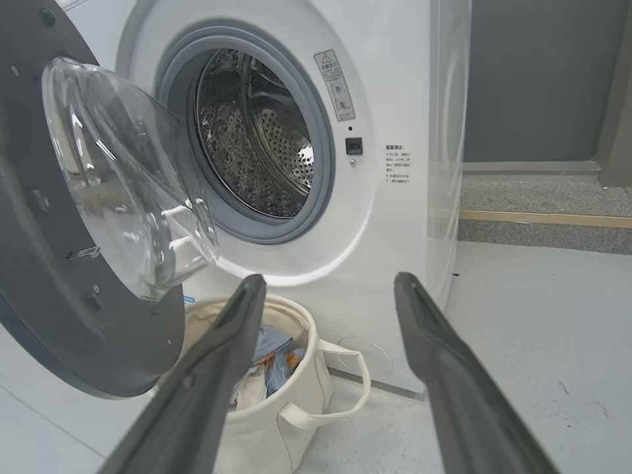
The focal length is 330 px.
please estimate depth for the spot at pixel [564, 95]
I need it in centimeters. 99.5 centimetres or so.
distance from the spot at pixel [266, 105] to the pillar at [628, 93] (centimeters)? They're about 102.2 centimetres apart.
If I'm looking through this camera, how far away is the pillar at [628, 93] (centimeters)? Estimated at 85.6 centimetres.
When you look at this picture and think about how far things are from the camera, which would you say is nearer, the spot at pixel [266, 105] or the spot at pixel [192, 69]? Closer: the spot at pixel [192, 69]
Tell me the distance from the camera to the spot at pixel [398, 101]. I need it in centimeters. Maybe 35.6 centimetres.
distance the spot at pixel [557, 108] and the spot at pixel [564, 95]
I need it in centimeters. roughly 4.5 centimetres
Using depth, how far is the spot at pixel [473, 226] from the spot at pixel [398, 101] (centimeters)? Somewhere around 79.5 centimetres.
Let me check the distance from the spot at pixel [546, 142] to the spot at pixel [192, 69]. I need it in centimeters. Approximately 115.3 centimetres.
